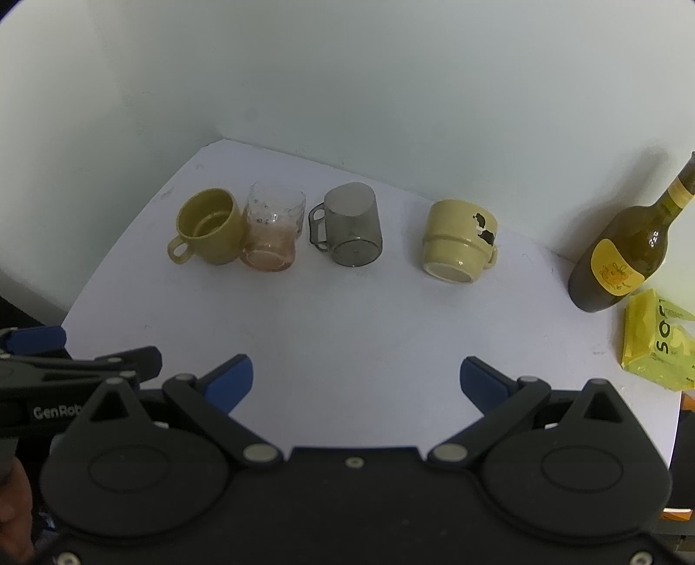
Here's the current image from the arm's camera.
As far as I can tell, the yellow label at pixel (621,261) is 11 in from the camera.
From the brownish tint at pixel (273,233) to the yellow label at pixel (621,261) it is 17 in.
The spot at (540,344) and the spot at (542,51) sit about 13 in from each other.
